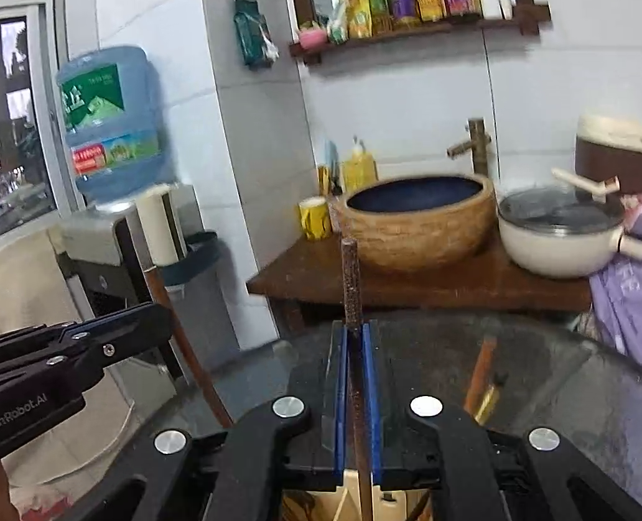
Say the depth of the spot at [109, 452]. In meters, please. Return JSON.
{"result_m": 1.041}

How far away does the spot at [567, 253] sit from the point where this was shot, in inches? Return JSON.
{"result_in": 23.5}

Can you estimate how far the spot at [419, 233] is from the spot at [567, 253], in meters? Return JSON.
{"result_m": 0.296}

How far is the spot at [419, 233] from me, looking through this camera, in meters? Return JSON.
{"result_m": 0.741}

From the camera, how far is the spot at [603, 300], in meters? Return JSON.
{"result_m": 0.573}

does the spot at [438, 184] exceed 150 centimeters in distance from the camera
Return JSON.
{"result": false}

